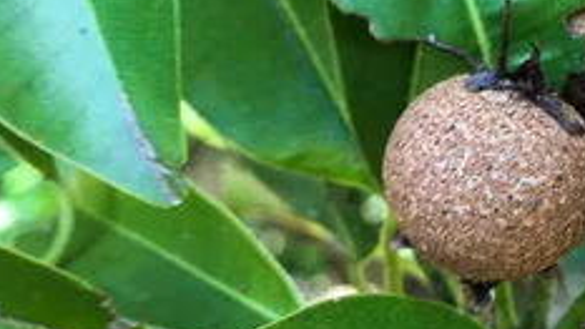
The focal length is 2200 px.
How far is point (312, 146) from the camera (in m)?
0.378
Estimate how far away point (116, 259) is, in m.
0.389
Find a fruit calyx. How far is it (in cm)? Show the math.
Location: (525, 81)
Opposite edges: (463, 56), (583, 134)
Span in the image = √((583 - 463)² + (134 - 56)²) = 143 px
Actual span ≈ 2.1 cm
Depth = focal length × actual span / span in the image = 2200 × 2.1 / 143 = 32.3 cm
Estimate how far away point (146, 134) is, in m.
0.314
